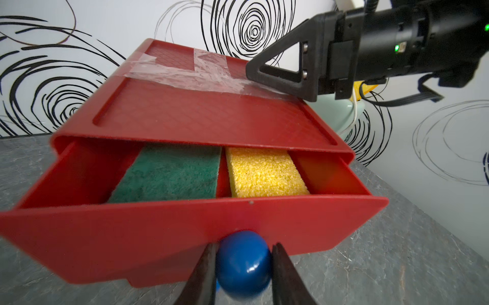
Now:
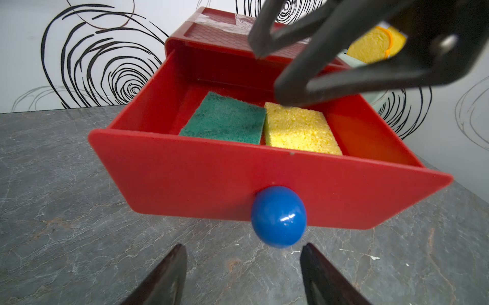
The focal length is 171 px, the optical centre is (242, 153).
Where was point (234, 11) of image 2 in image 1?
[199, 36]
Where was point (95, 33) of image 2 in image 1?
[20, 50]
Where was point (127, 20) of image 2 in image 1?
[66, 36]
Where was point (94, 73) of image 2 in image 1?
[21, 96]
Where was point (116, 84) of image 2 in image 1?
[54, 108]
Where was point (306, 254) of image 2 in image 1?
on the gripper
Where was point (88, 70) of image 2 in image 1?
[11, 92]
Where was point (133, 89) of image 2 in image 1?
hidden
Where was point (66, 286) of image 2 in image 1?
out of view
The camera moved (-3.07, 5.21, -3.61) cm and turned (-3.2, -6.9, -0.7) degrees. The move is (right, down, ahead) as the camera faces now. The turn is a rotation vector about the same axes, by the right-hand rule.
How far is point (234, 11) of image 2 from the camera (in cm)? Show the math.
Same point in image 1: (199, 36)
Lens distortion: small, but non-square pixels can throw off triangulation
Depth by eye ~ 47.9 cm
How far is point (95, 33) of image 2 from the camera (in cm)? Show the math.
Same point in image 1: (20, 50)
Lens distortion: small, but non-square pixels can throw off triangulation
Depth by eye ~ 38.1 cm
